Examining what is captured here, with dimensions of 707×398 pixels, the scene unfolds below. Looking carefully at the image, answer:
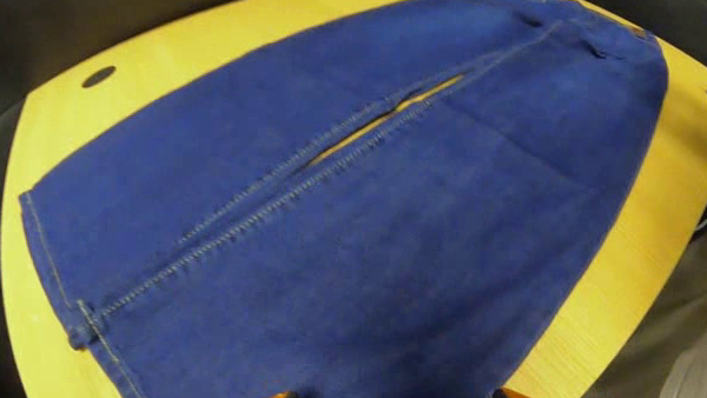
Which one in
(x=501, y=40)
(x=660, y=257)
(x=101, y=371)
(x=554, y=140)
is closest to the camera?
(x=101, y=371)

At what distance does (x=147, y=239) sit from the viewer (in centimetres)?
19.3

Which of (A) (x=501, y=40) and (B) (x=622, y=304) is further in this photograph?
(A) (x=501, y=40)

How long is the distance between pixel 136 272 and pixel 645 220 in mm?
319

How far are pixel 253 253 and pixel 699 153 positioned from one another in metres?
0.42

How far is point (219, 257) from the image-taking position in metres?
0.18

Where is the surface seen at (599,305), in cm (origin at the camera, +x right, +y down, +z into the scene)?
(13.0, 6.1, 16.2)

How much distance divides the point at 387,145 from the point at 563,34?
1.218ft

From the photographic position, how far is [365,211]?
0.669 ft

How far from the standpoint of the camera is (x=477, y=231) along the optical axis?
19.1 cm

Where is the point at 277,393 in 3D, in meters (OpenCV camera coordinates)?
(-0.034, 0.090, 0.135)

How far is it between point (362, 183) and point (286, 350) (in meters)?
0.11

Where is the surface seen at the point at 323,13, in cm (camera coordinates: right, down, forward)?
(-4.7, -28.4, 45.0)

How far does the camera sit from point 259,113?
0.28 meters

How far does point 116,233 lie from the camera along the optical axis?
198 mm

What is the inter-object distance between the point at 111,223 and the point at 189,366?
0.12 meters

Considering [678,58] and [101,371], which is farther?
[678,58]

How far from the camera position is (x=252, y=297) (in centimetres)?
16.8

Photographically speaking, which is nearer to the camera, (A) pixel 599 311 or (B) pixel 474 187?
(A) pixel 599 311

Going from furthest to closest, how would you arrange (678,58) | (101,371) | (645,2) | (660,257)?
1. (645,2)
2. (678,58)
3. (660,257)
4. (101,371)

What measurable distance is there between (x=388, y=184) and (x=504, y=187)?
0.07 m

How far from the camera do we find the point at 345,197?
0.21 meters

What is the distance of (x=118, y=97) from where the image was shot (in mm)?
330
